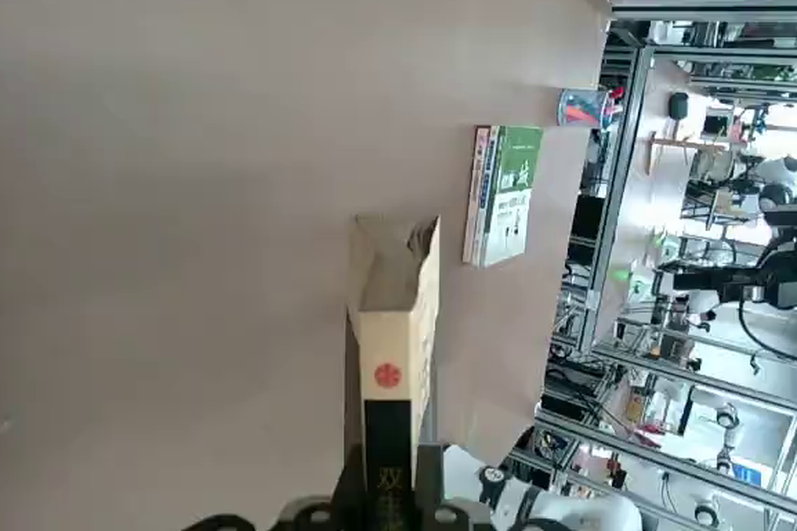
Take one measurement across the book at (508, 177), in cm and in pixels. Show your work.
Actual size ~ 23.8 cm
Endpoints: (495, 263), (517, 127)
Apparent size = sqrt((517 - 495)**2 + (263 - 127)**2) = 138 px
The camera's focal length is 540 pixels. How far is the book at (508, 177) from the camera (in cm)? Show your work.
Distance from the camera = focal length * actual size / apparent size = 540 * 23.8 / 138 = 93.1 cm
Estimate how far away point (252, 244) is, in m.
0.523
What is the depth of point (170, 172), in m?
0.431
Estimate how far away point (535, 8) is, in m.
0.944
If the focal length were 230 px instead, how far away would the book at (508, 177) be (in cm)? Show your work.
Distance from the camera = focal length * actual size / apparent size = 230 * 23.8 / 138 = 39.7 cm
